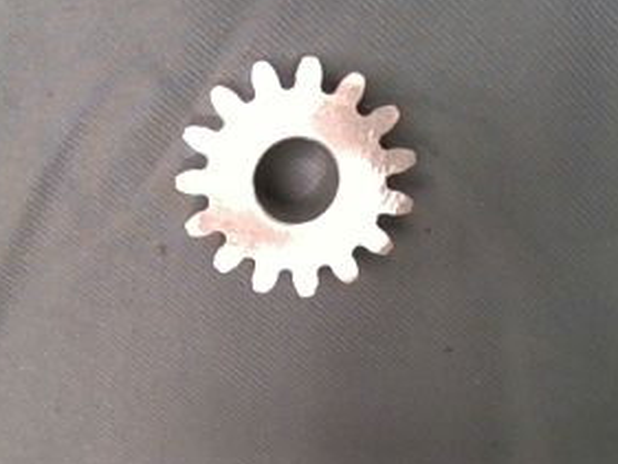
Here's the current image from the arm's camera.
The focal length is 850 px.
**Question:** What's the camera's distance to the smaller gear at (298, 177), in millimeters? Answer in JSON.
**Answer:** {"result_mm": 163}

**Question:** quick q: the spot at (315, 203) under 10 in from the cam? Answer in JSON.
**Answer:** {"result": true}

